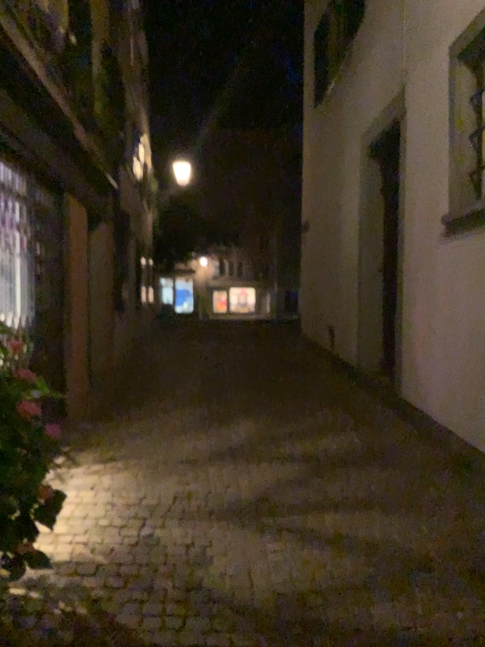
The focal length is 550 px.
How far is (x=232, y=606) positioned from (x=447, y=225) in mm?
3202

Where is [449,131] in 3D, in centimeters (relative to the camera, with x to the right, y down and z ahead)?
(159, -141, 416)

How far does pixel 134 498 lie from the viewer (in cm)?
324

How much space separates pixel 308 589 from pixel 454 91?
367 centimetres

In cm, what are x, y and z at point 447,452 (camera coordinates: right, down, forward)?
(149, 98, 394)

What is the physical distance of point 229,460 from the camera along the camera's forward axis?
3.91 metres

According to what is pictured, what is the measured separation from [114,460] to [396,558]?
2063 millimetres

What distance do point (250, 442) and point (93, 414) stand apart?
158cm

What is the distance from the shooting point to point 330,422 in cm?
478

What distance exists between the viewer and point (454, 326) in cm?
420

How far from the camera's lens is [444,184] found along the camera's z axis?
4.21 m

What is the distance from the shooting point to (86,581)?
2.39 metres

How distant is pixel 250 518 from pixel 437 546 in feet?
3.21

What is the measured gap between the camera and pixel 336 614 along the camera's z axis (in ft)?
7.24

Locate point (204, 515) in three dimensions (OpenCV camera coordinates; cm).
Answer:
(-21, 111, 305)

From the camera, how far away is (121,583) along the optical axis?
2385 millimetres

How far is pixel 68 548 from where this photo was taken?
8.69 ft

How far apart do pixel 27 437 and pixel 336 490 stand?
6.67 ft
